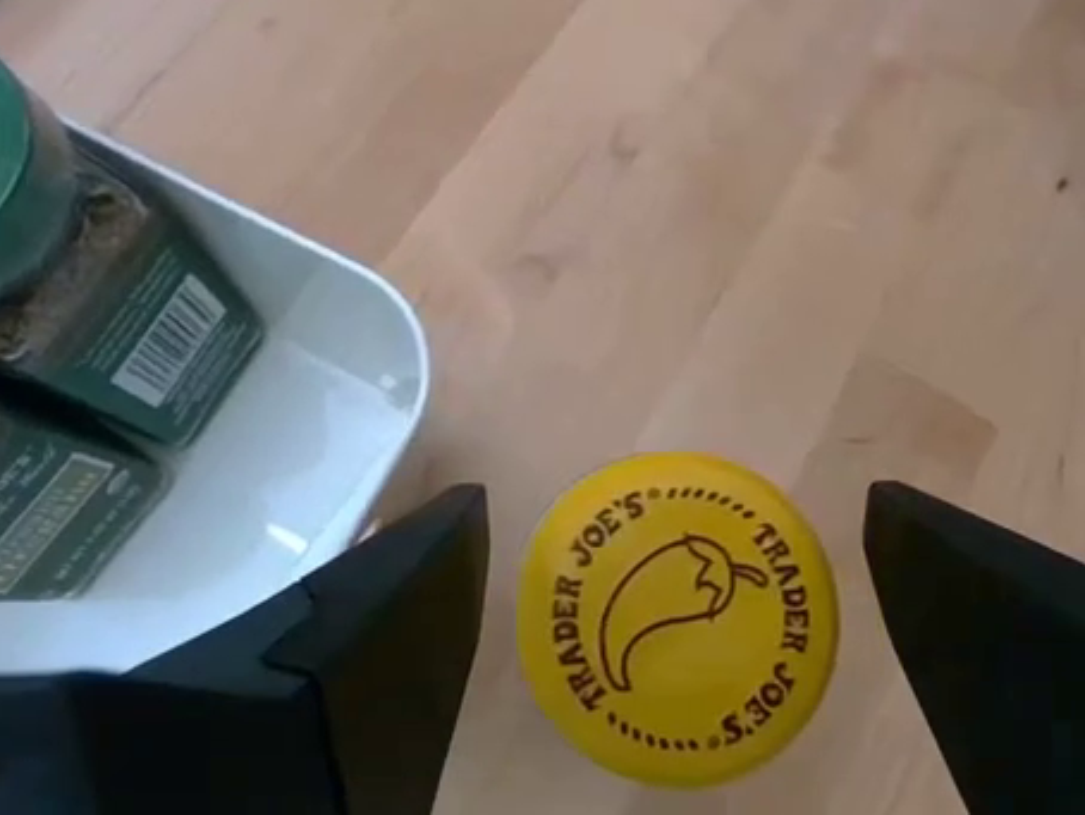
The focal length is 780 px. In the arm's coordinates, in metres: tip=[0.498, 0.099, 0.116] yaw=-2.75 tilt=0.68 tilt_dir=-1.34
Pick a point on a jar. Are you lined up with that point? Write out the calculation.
Jar: pixel (1, 242)
Where the gripper would land if it went straight down: (664, 532)
Error right in the image ~ -0.103 m
Error up in the image ~ 0.044 m
Image right, in the arm's axes = (cos(yaw), sin(yaw)) = (cos(-2.75), sin(-2.75)) = (-0.924, -0.382)
Image up, in the arm's axes = (-sin(yaw), cos(yaw)) = (0.382, -0.924)
Move = error right * image right + error up * image up = -0.103 * (-0.924, -0.382) + 0.044 * (0.382, -0.924) = (0.112, -0.001) m
Goal = tip + move = (0.498, 0.099) + (0.112, -0.001) = (0.610, 0.098) m
Distance to move = sqrt(0.112**2 + (-0.001)**2) = 0.112 m
Lined up (within 0.02 m)? 0.112 >= 0.02, so no
